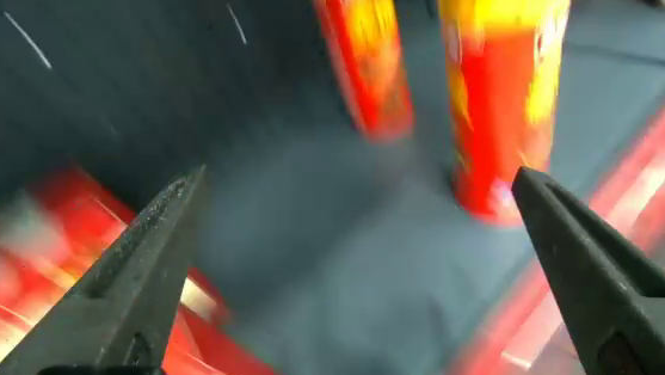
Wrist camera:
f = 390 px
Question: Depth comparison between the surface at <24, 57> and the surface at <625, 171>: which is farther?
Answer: The surface at <625, 171>.

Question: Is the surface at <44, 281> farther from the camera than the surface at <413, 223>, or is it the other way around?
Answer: The surface at <413, 223>.

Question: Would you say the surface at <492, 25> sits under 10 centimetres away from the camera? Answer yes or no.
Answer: No.

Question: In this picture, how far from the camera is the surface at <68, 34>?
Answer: About 27.4 centimetres.

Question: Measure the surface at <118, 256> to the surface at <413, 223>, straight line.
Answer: About 27.5 centimetres.

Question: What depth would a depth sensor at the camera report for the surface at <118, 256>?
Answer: About 8.4 centimetres.

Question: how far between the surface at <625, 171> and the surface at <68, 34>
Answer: About 44.5 centimetres.

